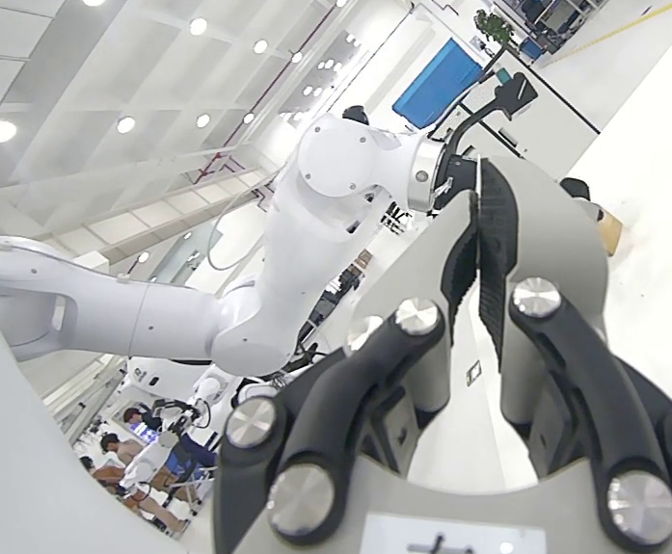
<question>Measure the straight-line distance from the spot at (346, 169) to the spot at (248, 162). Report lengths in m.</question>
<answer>6.79 m</answer>
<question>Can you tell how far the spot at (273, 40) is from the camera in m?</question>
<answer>5.95 m</answer>
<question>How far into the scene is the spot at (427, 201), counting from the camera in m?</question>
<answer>0.43 m</answer>
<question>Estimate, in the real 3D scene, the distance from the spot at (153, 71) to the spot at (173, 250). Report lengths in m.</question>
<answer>2.67 m</answer>
